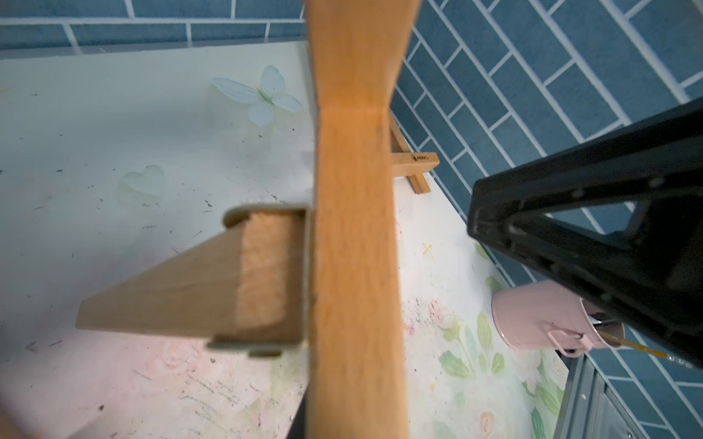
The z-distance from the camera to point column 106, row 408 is 17.7 centimetres.
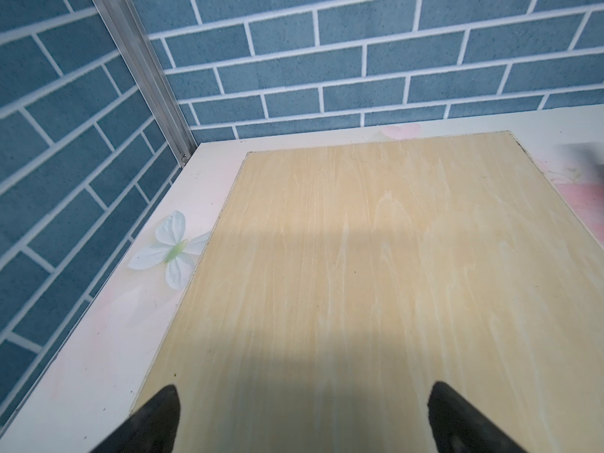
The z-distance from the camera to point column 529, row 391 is 12.8 centimetres.
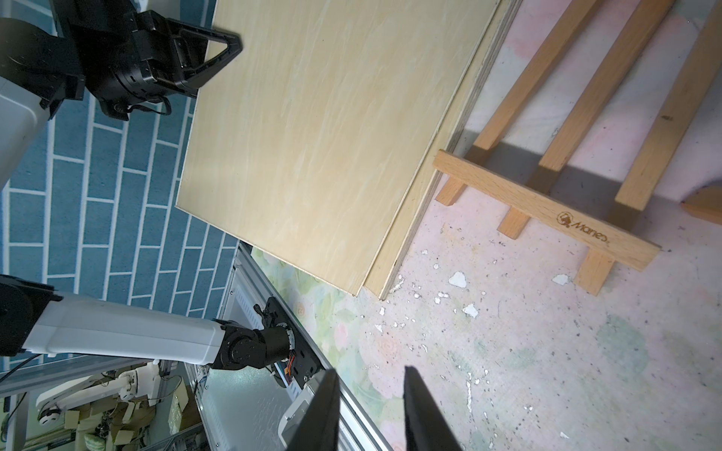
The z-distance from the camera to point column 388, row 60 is 29.4 centimetres.
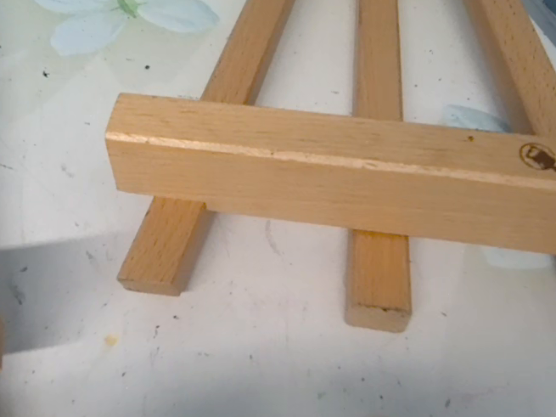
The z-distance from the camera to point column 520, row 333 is 20.5 centimetres.
